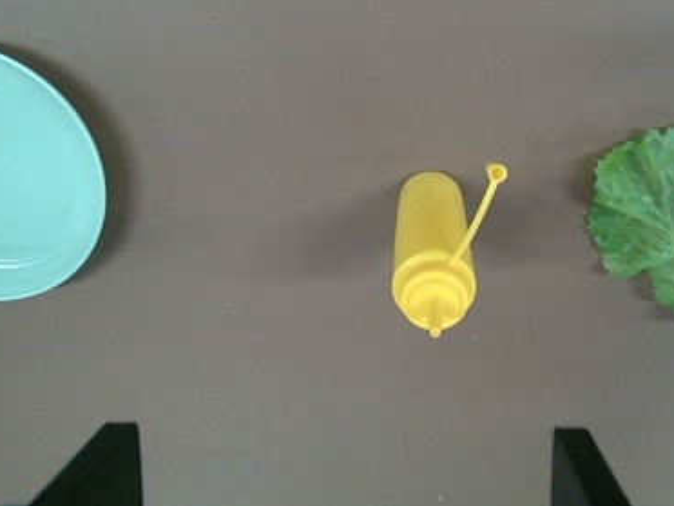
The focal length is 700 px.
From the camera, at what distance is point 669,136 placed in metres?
0.470

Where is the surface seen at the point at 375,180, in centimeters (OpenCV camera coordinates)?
(2.9, -5.4, 51.7)

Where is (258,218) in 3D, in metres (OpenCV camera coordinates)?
(-0.059, -0.027, 0.540)

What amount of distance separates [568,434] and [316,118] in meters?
0.387

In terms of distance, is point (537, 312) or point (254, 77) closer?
point (254, 77)

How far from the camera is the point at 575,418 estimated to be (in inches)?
23.39

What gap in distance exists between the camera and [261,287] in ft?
1.858

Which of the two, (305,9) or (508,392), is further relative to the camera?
(508,392)

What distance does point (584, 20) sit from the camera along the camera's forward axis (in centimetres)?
45.1

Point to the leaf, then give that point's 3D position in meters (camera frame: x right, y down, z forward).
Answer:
(667, 218), at (0.236, -0.024, 0.482)

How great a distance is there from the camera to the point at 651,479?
616 mm

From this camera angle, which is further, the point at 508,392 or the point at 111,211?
the point at 508,392

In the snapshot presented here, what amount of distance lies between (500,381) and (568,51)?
275 mm

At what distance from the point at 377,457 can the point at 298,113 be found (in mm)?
315

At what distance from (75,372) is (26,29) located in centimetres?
28.4

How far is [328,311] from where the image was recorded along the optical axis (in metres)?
0.570

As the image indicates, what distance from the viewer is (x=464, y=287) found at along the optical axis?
1.255 feet

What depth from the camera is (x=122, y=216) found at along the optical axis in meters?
0.551
